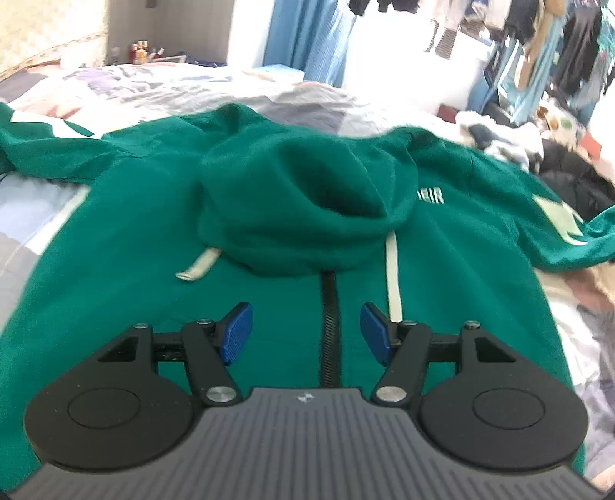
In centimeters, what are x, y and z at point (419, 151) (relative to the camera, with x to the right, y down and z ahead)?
(17.9, -14.5, 42.2)

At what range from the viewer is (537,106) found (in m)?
1.052

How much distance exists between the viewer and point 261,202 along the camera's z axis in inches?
8.76

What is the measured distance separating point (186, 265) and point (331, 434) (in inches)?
8.71

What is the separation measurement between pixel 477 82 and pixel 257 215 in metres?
2.437

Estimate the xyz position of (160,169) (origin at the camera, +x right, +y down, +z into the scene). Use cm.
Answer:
(-19.1, -9.4, 33.2)

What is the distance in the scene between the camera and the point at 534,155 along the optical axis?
1.745 ft

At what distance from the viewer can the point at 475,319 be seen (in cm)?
23.0

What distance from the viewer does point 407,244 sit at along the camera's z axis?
30.4 cm

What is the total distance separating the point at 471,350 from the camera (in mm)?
74

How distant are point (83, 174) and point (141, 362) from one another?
0.363 meters

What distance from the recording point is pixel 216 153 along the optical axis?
0.358m

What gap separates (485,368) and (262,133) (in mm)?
406

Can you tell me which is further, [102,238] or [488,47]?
[488,47]

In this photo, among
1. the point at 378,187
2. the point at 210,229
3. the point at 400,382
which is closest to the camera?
the point at 400,382

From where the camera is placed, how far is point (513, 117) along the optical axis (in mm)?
1133

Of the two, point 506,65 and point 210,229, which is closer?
point 210,229

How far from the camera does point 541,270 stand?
343 mm

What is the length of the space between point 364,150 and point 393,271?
0.654ft

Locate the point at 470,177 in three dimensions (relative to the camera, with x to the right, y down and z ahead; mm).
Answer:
(262, -103, 404)

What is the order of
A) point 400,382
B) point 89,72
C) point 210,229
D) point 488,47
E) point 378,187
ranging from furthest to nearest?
1. point 488,47
2. point 89,72
3. point 378,187
4. point 210,229
5. point 400,382

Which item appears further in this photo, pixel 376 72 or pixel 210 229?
pixel 376 72

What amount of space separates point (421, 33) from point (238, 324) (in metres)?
2.239
